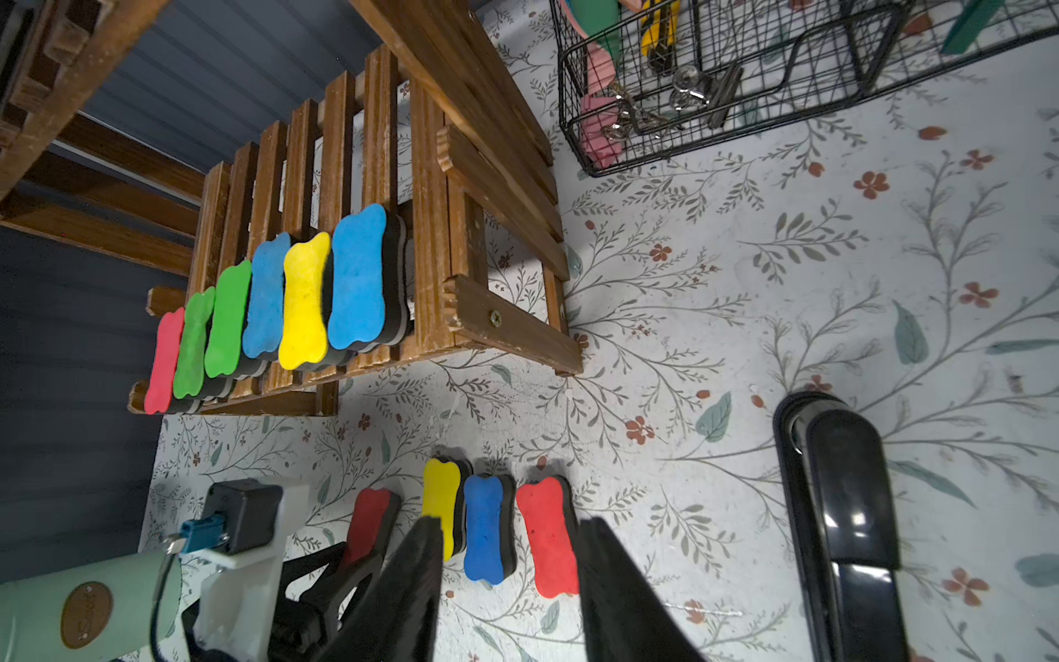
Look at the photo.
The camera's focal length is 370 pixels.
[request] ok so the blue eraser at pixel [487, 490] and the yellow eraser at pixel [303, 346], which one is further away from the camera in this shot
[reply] blue eraser
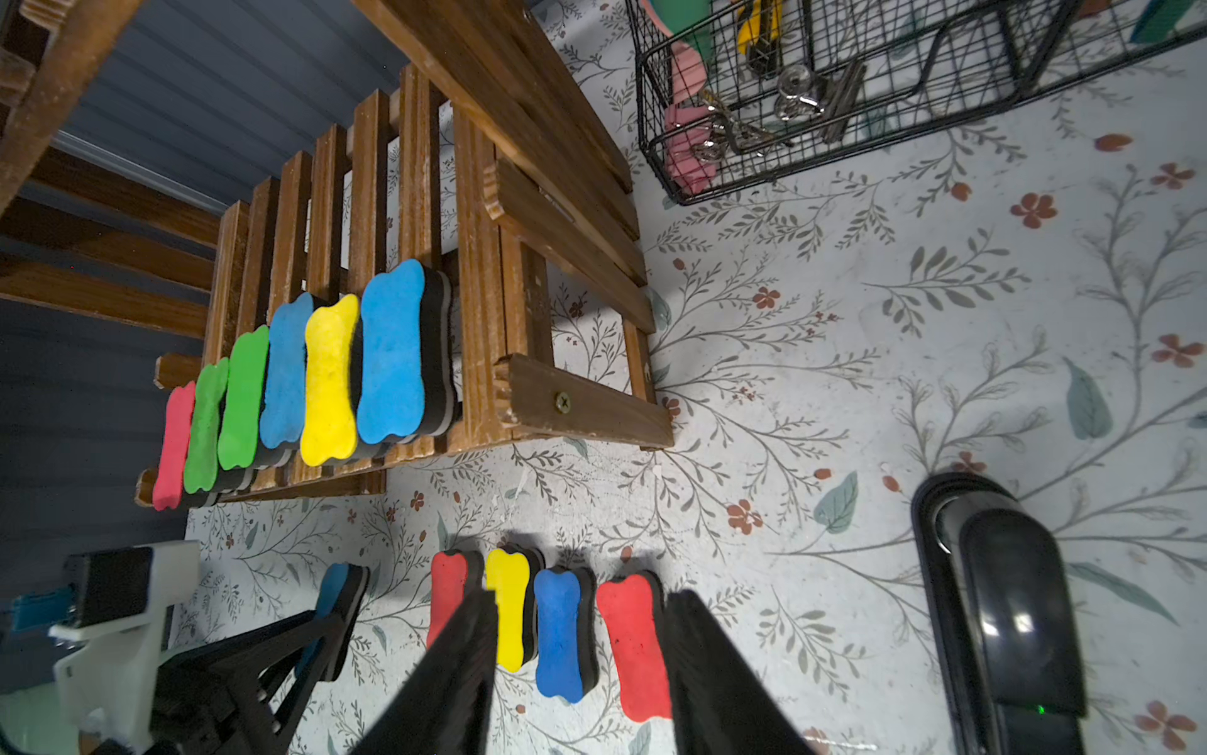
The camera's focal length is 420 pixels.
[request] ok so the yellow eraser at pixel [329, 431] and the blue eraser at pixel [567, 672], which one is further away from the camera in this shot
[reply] blue eraser
